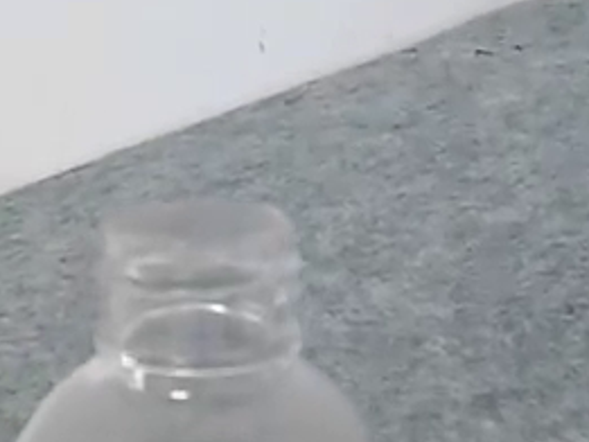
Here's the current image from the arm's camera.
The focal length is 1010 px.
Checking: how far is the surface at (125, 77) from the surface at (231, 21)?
Estimated: 63 mm.

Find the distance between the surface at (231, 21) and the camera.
That's 537 mm.

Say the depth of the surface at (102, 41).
Depth: 510 mm.

